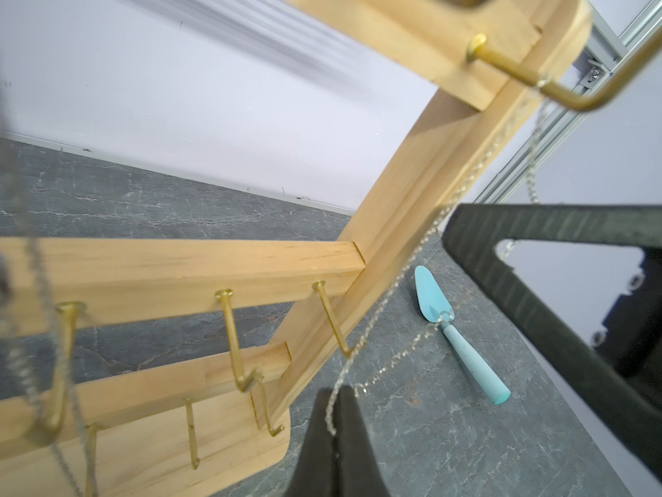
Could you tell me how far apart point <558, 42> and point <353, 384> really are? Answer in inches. Roughly 11.4 inches.
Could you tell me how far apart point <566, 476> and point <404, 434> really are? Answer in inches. Roughly 9.5 inches.
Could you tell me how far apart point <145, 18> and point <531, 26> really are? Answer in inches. Roughly 15.0 inches.
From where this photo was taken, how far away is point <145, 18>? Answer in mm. 297 millimeters, roughly.
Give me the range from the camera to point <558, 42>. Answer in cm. The depth is 7.5 centimeters.
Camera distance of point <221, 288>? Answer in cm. Looks like 9.9 centimeters.
